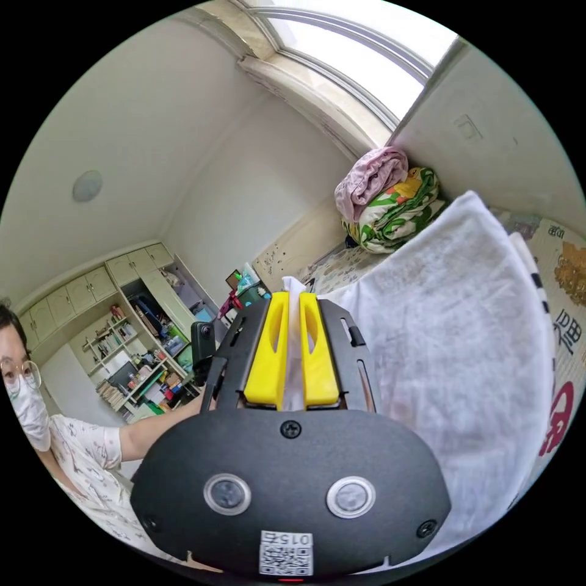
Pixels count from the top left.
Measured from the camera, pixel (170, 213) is 3.2 m away.
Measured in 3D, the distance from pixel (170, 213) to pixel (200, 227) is 1.0 m.
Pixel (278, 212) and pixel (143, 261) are 3.3 m apart.
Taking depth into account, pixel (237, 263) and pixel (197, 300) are 1.6 m apart.
